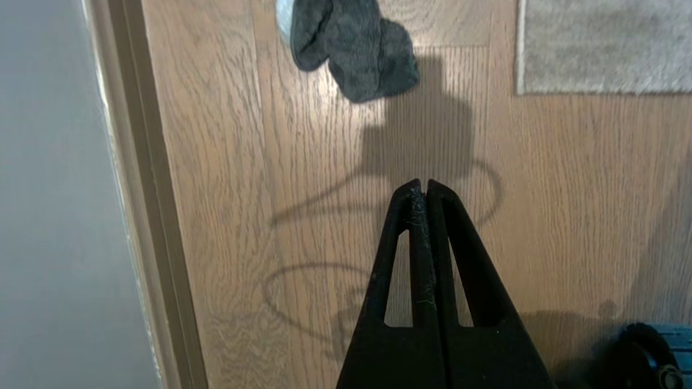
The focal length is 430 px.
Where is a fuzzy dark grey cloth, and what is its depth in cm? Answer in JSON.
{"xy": [341, 34], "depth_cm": 38.9}
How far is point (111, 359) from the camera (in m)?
0.428
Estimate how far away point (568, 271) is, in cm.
54.5
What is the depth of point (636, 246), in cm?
53.4
